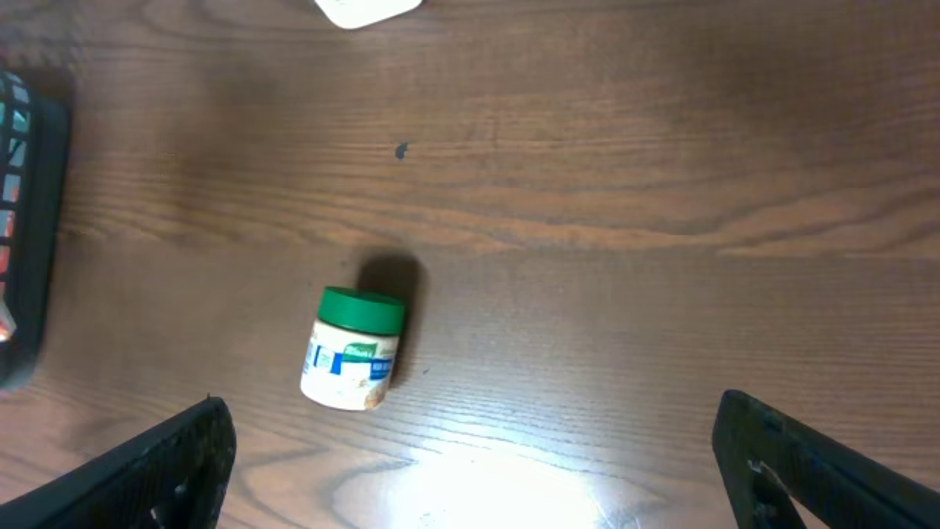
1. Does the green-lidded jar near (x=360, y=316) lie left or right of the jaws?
I'm going with left.
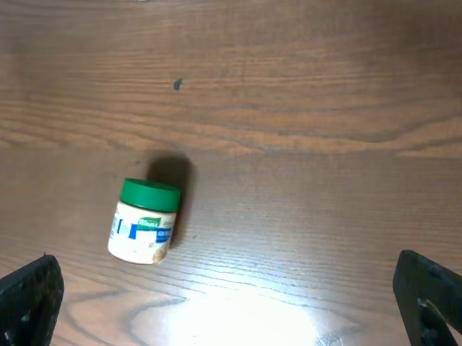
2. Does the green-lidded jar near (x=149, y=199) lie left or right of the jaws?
I'm going with left.
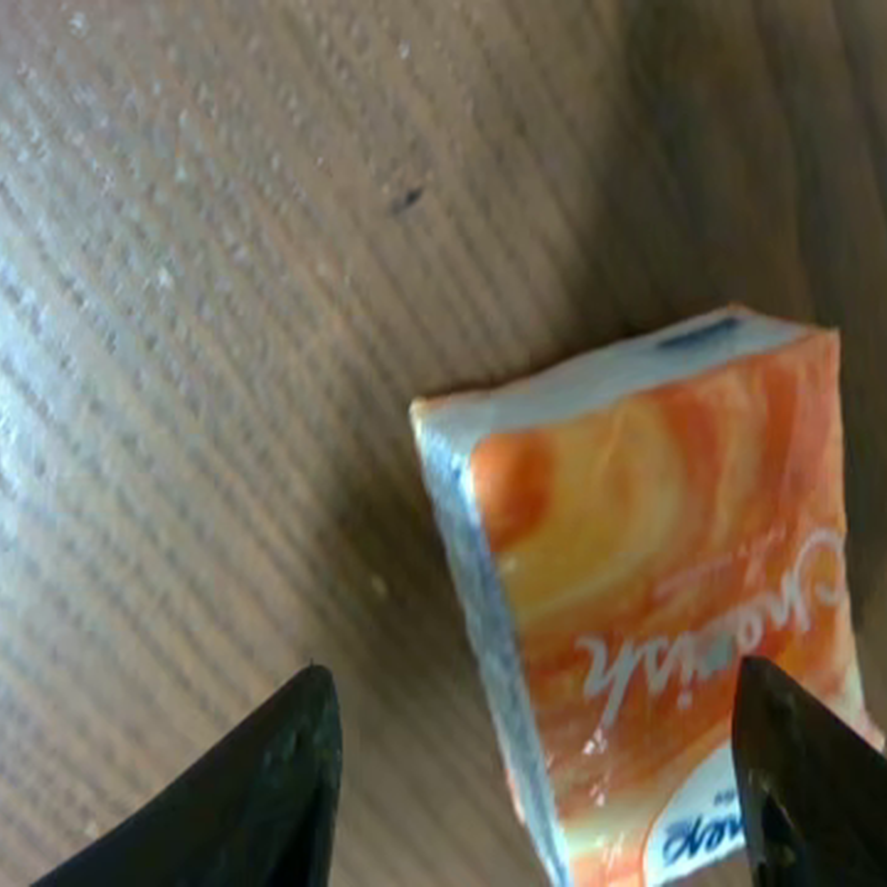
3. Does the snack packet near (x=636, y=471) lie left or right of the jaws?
I'm going with right.
